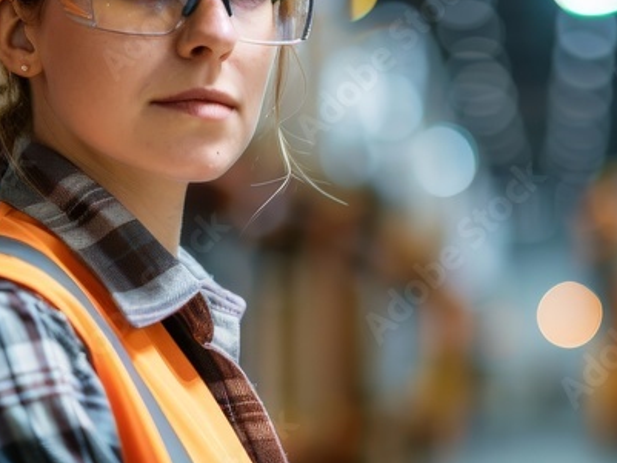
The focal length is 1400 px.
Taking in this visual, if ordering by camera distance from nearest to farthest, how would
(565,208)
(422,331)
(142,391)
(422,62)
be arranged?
1. (142,391)
2. (422,62)
3. (422,331)
4. (565,208)

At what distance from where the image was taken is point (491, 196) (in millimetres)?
32801

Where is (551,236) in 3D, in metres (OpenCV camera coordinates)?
(7.16, 0.13, 41.34)

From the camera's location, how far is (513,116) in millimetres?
24523

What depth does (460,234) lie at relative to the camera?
25.1 metres

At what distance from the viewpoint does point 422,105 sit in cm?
1484

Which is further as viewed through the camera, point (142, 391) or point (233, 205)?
point (233, 205)

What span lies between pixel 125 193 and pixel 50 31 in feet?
0.71

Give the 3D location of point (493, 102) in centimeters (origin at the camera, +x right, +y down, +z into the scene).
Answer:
(295, -206, 2234)

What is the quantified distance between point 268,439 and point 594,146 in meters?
26.9

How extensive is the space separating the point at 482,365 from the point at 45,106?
118 feet

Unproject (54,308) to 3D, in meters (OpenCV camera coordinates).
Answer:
(-0.26, 0.08, 1.41)

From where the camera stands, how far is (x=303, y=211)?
354 inches

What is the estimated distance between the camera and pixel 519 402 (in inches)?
1526

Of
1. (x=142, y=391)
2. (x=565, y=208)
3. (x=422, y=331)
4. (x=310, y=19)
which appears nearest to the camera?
(x=142, y=391)

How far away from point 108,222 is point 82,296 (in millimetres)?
152

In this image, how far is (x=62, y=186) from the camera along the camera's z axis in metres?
1.64

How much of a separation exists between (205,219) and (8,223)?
5245mm

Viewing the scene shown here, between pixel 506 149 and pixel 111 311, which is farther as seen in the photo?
pixel 506 149

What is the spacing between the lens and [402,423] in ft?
52.0

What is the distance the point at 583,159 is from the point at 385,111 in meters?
19.8

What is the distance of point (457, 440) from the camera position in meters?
24.1
